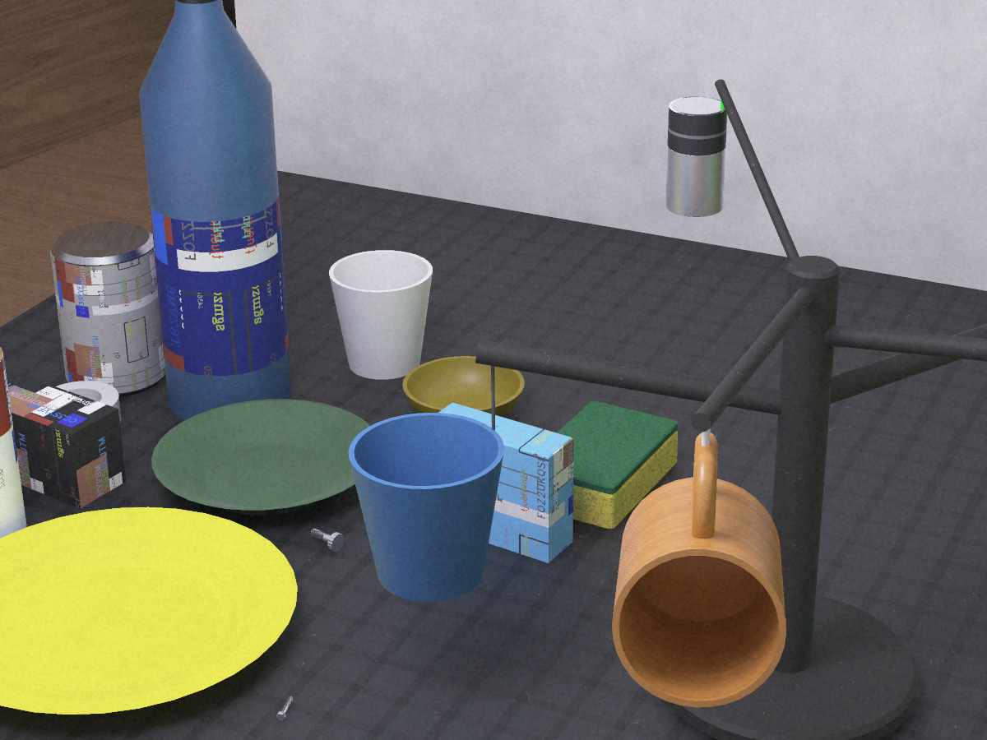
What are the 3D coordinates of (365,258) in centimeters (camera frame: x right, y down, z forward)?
(-9.5, -8.3, 147.1)

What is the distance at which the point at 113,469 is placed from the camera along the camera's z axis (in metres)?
1.308

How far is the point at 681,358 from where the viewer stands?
1478 mm

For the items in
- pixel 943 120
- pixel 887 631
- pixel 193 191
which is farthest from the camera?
pixel 943 120

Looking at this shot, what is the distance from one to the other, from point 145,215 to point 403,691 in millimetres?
2949

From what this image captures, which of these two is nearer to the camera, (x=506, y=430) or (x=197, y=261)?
(x=506, y=430)

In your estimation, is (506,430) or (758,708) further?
(506,430)

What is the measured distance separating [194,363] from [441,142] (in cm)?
45.1

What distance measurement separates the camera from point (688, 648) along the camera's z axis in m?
0.909

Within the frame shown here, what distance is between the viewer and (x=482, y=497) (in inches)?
40.31

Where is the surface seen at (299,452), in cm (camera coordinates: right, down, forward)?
(-13.2, 5.6, 134.7)

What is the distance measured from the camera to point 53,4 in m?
4.185

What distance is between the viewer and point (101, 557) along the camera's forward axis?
122.3 centimetres

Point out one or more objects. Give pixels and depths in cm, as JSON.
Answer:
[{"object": "box", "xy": [65, 441], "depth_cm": 127.2}, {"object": "cup", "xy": [382, 315], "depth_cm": 141.9}]

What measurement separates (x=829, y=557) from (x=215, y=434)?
1.389 feet

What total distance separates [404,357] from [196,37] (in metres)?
0.291

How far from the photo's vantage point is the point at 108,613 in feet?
3.852

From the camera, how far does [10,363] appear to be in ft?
4.865
